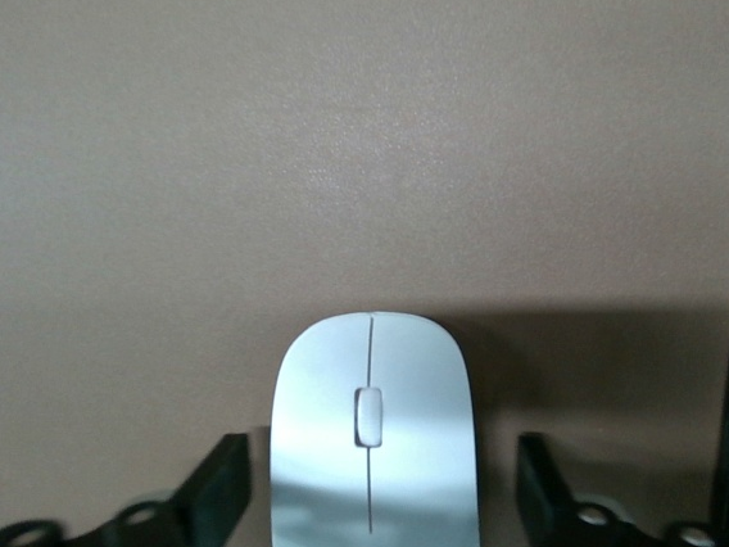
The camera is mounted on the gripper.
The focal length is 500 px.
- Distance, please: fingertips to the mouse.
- 3 cm
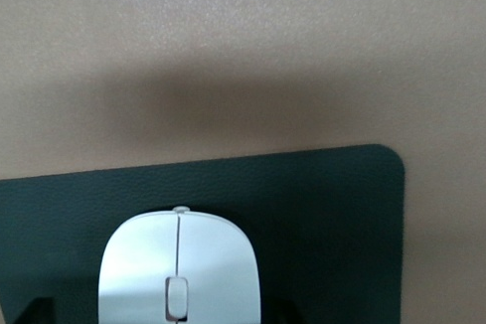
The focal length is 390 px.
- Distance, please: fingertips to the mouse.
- 3 cm
